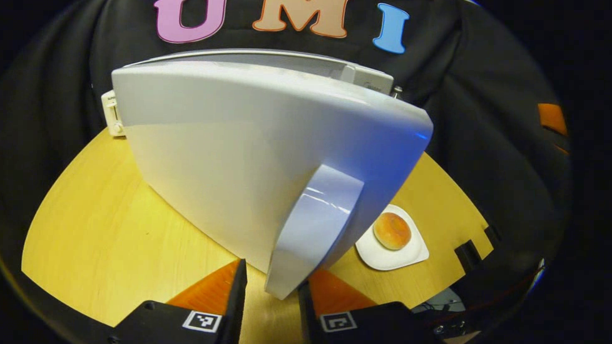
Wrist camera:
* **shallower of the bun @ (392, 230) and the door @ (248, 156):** The door.
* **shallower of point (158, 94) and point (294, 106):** Point (294, 106).
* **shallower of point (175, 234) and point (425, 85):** Point (175, 234).
